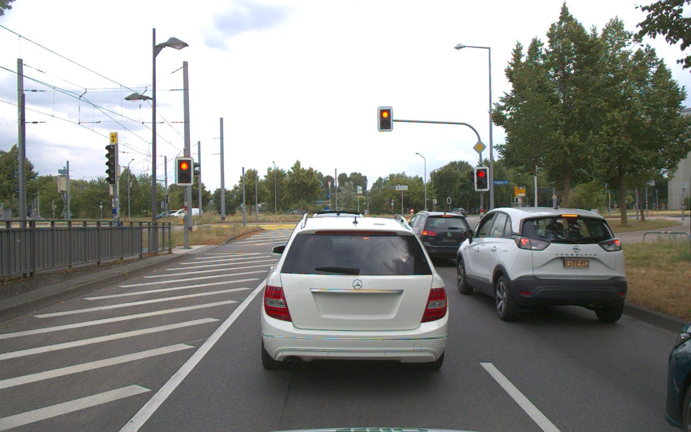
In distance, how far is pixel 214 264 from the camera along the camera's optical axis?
1569 centimetres

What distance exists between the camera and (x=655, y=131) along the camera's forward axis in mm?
37185

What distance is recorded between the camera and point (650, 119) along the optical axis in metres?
36.6

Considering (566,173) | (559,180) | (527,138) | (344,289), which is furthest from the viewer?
(559,180)

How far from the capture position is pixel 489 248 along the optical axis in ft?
30.0

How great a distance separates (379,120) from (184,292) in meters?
15.6

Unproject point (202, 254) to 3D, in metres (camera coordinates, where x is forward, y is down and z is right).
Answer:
(18.98, 1.31, -4.85)

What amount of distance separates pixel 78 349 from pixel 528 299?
561 cm

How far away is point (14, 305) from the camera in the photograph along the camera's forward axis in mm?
8288

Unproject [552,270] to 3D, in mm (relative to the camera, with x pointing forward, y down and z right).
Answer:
(7876, 742, 2726)

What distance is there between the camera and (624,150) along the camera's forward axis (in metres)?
36.9

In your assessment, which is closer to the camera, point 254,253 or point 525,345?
point 525,345

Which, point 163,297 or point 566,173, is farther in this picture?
point 566,173

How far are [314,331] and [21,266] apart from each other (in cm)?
708

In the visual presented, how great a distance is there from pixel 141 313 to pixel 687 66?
9.09 m

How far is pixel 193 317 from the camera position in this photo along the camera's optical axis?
825 cm

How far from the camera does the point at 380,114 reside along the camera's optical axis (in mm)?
24764

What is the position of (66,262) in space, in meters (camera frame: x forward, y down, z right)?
(11.24, 0.92, -5.50)

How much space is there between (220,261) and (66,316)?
28.5 ft

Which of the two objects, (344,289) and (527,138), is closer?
(344,289)

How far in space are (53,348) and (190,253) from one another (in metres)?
13.3

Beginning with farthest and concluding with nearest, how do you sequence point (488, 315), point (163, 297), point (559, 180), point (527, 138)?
point (559, 180)
point (527, 138)
point (163, 297)
point (488, 315)

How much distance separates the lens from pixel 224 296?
1006 cm
